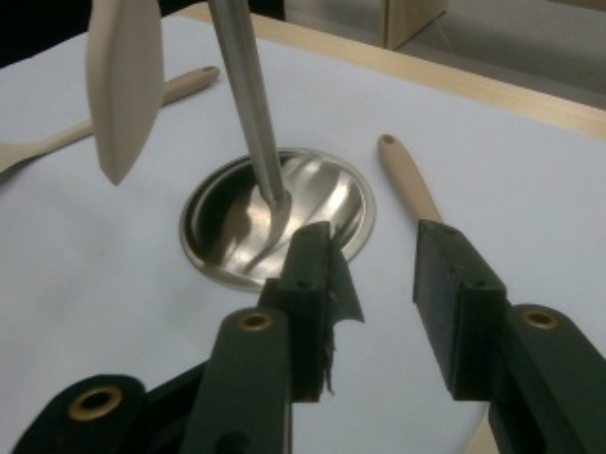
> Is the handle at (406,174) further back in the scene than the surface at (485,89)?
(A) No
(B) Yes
A
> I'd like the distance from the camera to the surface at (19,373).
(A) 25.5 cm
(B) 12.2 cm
A
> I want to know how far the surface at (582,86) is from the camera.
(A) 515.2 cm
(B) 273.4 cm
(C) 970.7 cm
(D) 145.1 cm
D
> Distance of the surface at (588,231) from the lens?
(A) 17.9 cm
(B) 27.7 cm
B
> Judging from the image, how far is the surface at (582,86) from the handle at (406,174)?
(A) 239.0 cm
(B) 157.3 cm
B
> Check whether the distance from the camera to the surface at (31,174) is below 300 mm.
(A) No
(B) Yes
A
